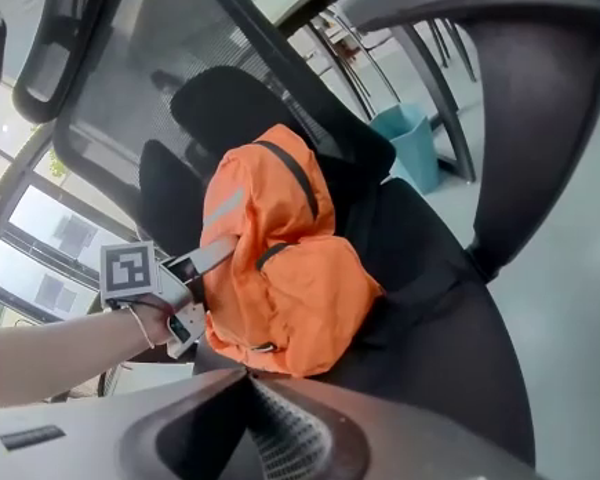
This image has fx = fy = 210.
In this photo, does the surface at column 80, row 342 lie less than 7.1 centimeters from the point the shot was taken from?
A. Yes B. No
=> B
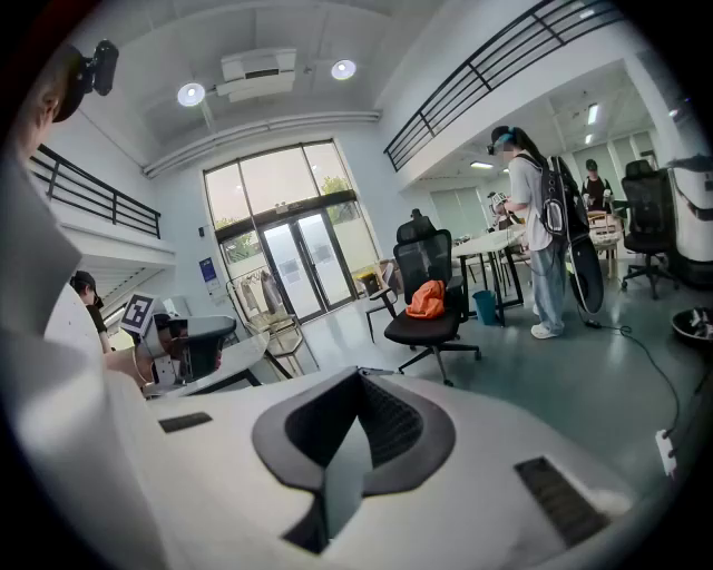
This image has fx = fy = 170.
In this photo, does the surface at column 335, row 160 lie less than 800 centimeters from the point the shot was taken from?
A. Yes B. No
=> A
